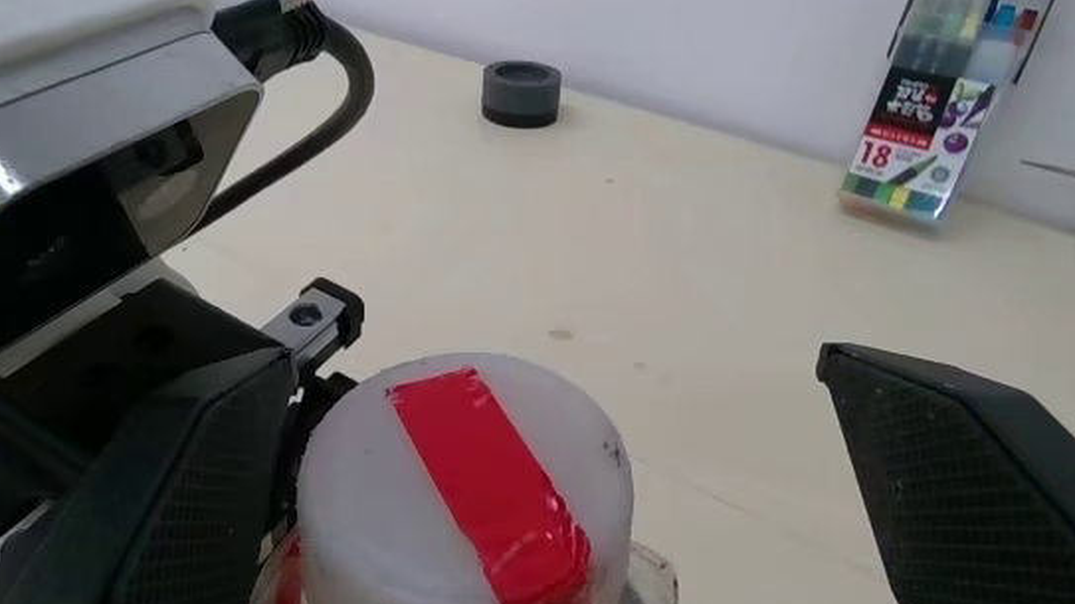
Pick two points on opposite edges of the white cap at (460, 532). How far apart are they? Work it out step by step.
True size ≈ 3.8 cm
Opposite edges: (301, 532), (630, 532)
Size in the image = 630 − 301 = 329 px
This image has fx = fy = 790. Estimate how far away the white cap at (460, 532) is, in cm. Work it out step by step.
Distance from the camera = focal length × true size ÷ size in the image = 790 × 3.8 ÷ 329 = 9.1 cm
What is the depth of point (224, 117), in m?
0.10
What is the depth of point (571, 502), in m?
0.09
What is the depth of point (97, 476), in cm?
6.7
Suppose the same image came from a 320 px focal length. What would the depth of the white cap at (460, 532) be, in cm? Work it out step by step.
Distance from the camera = focal length × true size ÷ size in the image = 320 × 3.8 ÷ 329 = 3.7 cm
